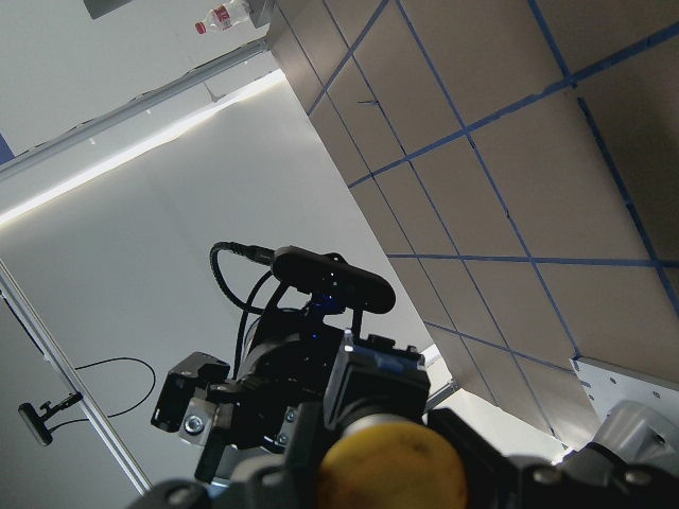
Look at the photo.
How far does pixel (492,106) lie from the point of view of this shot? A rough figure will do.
0.69 meters
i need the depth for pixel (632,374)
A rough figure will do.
0.73 meters
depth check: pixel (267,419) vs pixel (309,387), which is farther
pixel (309,387)
